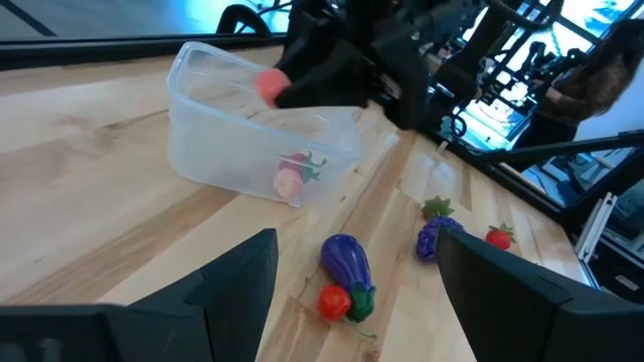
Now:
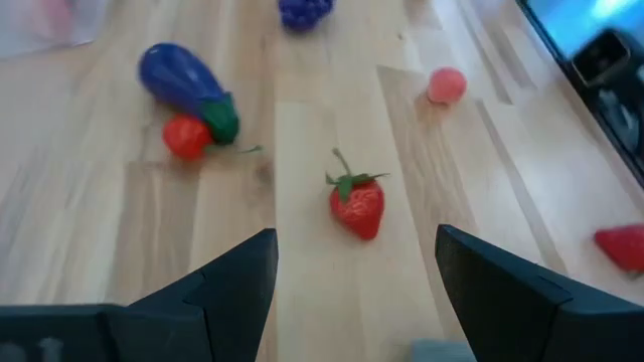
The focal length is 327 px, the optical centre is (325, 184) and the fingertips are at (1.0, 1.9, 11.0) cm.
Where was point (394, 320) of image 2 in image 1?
out of view
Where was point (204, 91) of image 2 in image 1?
[359, 278]
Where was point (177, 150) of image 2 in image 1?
[325, 307]
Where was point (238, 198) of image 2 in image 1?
out of view
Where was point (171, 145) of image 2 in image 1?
[323, 302]
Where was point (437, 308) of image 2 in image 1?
out of view
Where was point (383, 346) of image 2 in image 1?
out of view
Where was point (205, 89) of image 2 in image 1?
[360, 277]
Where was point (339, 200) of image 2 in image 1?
out of view
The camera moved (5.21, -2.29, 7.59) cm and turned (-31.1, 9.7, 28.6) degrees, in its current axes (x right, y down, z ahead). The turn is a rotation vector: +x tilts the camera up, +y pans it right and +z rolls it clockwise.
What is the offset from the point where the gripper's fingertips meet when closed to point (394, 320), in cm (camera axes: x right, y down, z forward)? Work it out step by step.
Same point in image 1: out of view, so can't triangulate
Depth ~ 17.4 cm
Right of the camera = (x - centre x) * depth / focal length = (394 - 325) * 17.4 / 327 = 3.7 cm
Down from the camera = (y - centre y) * depth / focal length = (320 - 184) * 17.4 / 327 = 7.2 cm
Offset = (right, down, depth) - fingertips = (3.7, 7.2, 17.4) - (1.0, 1.9, 11.0) = (2.7, 5.3, 6.4) cm
Between the fingers? no
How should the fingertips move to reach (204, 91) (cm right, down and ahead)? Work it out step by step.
Same point in image 1: (359, 278)
Lens distortion: small
Without the rotation = (359, 278) rotated by (31.1, -9.7, -28.6) degrees = (301, 89)
Shift in x = 301 - 204 = 97 px
Pixels from centre = 301 - 325 = -24 px
Depth = (focal length * move right - pixels from centre * move ahead) / shift = (327 * 5.21 - (-24) * 7.59) / 97 = (1703.67 - (-182.16)) / 97 = 1885.83 / 97 = 19.4 cm
Right of the camera = (x - centre x) * depth / focal length = (204 - 325) * 19.4 / 327 = -7.2 cm
Down from the camera = (y - centre y) * depth / focal length = (91 - 184) * 19.4 / 327 = -5.5 cm
Offset = (right, down, depth) - fingertips = (-7.2, -5.5, 19.4) - (1.0, 1.9, 11.0) = (-8.2, -7.4, 8.4) cm
Between the fingers? no
